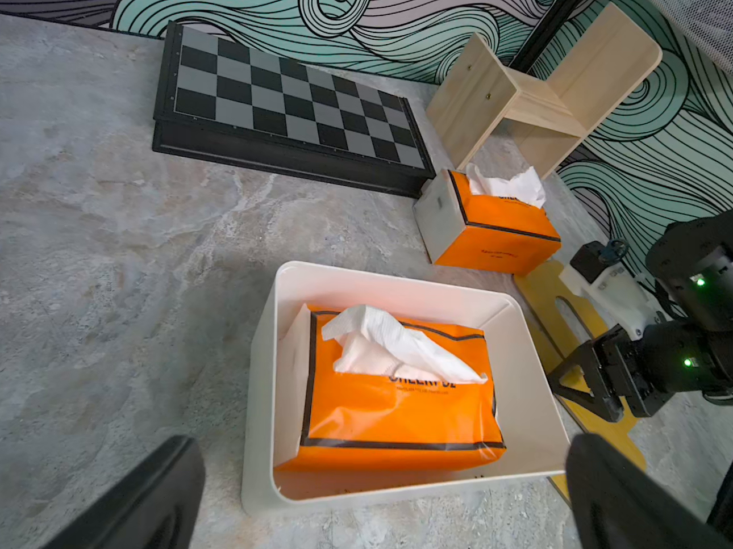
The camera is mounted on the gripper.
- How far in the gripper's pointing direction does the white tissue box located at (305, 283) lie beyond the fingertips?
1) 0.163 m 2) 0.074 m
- 1
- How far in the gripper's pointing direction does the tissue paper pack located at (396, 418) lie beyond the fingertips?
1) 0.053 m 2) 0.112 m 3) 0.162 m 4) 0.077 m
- 2
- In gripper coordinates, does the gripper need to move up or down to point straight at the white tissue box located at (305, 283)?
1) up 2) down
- 2
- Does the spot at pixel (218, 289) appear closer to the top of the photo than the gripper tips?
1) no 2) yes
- 2
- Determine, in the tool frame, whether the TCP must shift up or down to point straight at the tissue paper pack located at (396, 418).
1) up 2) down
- 2
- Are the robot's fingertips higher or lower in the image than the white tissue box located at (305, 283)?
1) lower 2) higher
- 1
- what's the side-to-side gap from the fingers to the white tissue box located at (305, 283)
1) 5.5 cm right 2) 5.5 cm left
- 2
